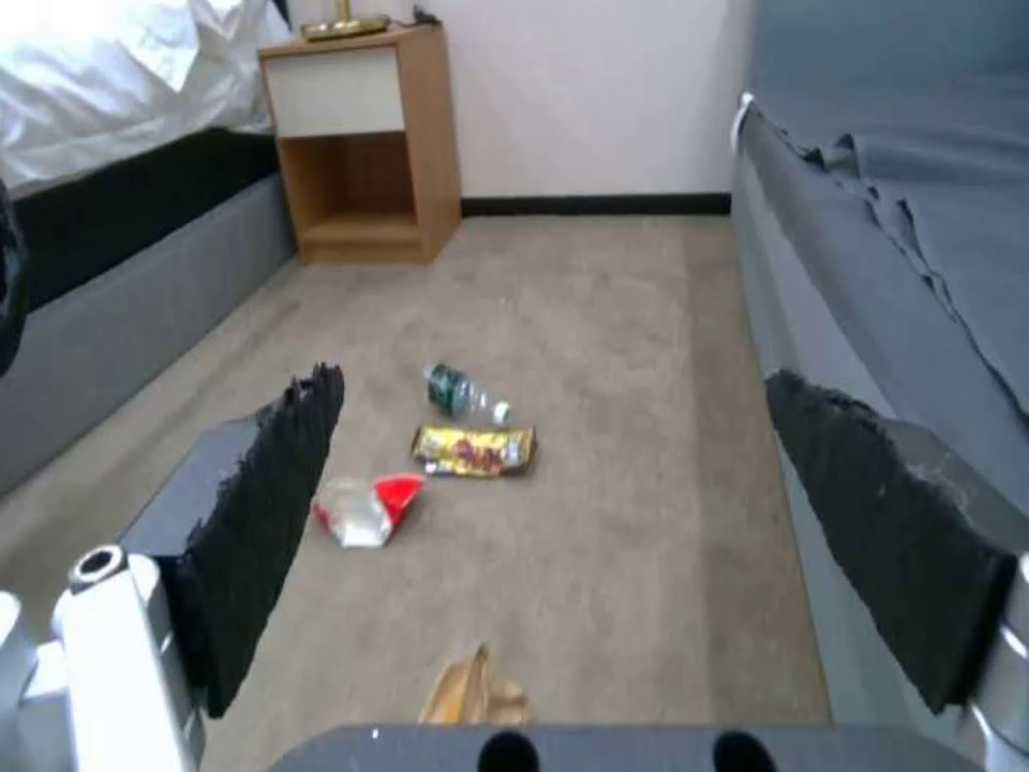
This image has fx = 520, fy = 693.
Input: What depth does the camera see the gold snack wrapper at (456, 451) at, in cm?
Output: roughly 84.7 cm
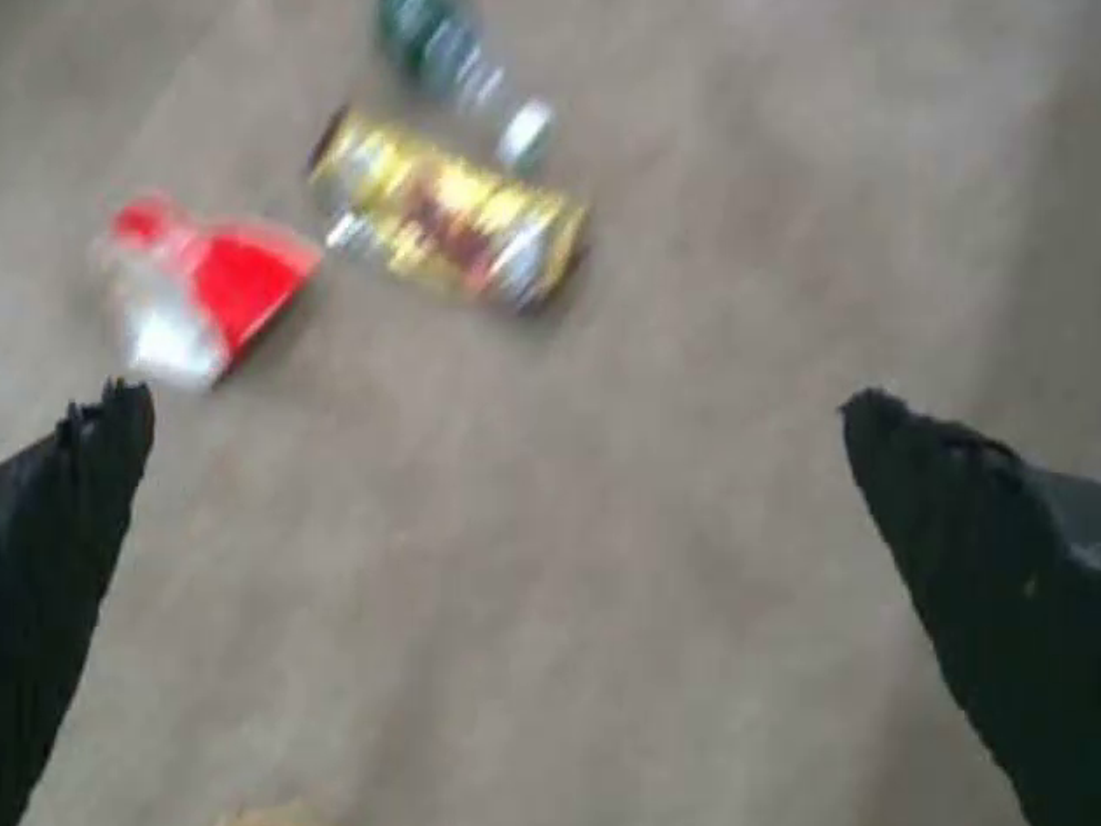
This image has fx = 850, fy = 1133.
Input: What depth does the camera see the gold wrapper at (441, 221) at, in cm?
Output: roughly 59.7 cm
